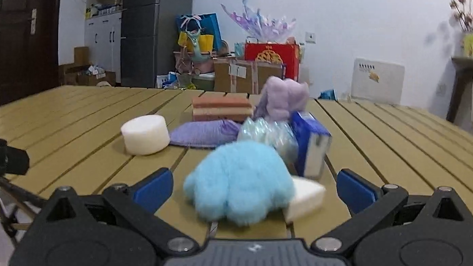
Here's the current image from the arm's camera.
> Measure the width of the fluffy blue ball from the image. Report lengths in centimeters.
8.1
> Which lies at a shorter distance from the camera: the fluffy blue ball or the white foam cylinder near (x=145, y=133)?
fluffy blue ball
